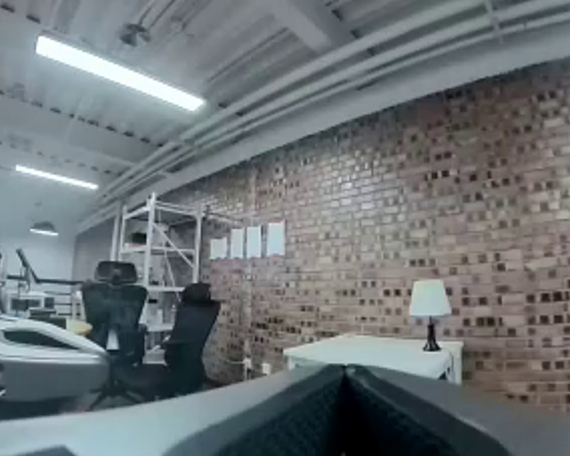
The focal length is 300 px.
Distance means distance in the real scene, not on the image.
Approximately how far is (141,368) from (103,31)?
8.140ft

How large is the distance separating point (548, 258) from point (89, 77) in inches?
153.66

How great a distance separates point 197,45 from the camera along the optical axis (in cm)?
214.8

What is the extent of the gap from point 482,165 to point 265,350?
212.3 cm

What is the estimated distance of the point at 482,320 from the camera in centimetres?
135.6

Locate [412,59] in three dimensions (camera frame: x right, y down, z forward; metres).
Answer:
(0.758, -1.051, 1.593)

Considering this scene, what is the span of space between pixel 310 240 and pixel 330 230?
19.6 cm

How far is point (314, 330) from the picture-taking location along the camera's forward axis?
2.139 meters

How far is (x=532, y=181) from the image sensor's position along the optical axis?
1.241 m

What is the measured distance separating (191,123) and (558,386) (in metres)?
3.785

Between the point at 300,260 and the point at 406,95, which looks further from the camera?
the point at 300,260

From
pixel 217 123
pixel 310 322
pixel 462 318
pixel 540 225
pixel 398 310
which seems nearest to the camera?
pixel 540 225

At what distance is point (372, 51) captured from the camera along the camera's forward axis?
191.1 centimetres

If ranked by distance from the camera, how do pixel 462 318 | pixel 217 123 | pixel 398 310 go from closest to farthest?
1. pixel 462 318
2. pixel 398 310
3. pixel 217 123

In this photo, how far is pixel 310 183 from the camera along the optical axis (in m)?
2.350

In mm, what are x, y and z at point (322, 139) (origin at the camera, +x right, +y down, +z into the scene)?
(283, -704, 2333)

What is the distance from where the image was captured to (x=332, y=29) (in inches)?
66.36

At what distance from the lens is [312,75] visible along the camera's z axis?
2082 millimetres

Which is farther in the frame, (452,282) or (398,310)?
(398,310)

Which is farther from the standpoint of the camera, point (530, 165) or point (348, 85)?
point (348, 85)

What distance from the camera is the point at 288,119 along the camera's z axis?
8.651ft

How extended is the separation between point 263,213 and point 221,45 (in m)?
1.428

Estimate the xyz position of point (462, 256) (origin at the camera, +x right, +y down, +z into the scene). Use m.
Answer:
(0.969, 0.168, 1.478)
